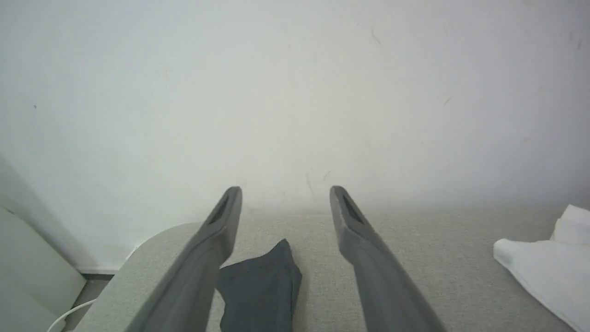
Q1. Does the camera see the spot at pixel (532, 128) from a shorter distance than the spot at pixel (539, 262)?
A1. no

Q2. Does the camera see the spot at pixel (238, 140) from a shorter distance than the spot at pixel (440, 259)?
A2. no

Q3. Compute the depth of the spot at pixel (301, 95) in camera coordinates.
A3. It's 382 millimetres away.

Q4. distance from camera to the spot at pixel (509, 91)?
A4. Roughly 338 millimetres from the viewpoint.

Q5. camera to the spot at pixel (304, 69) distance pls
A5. Approximately 361 millimetres.

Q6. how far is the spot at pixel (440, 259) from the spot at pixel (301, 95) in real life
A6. Roughly 301 millimetres in a straight line.

